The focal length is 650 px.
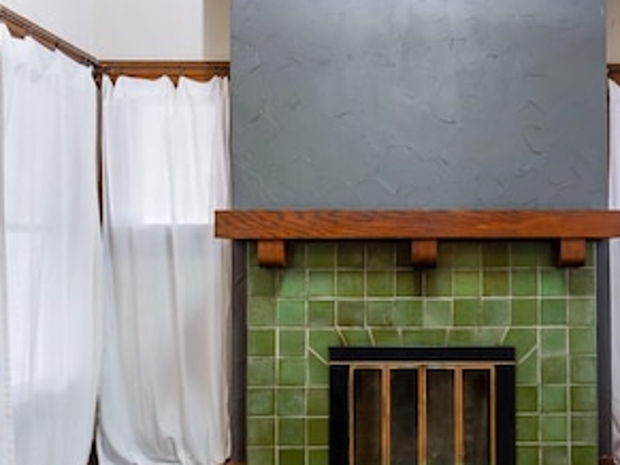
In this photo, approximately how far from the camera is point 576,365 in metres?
2.87

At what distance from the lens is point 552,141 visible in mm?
2912

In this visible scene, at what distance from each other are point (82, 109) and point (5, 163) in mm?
614

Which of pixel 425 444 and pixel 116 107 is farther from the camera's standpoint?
pixel 116 107

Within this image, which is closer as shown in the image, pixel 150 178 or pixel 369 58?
pixel 369 58

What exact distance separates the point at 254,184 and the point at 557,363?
5.41 ft

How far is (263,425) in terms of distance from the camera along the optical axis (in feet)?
10.2

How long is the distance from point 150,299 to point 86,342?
0.37 m

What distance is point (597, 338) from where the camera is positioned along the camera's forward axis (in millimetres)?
2984

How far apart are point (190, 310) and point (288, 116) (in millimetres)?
1148

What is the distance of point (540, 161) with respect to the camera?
292 cm

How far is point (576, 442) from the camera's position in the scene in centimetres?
283

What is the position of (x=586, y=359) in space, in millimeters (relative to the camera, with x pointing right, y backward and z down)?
(1305, -2859, 601)

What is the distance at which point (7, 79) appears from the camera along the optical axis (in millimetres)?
2928

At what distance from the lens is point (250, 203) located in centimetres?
313

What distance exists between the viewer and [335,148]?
308cm

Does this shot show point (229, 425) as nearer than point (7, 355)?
No

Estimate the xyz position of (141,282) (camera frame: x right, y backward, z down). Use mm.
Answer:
(-827, -3599, 261)

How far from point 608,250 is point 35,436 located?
9.18 feet

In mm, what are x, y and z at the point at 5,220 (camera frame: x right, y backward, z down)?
(-1166, -2895, -44)

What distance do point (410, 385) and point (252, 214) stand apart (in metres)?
1.06
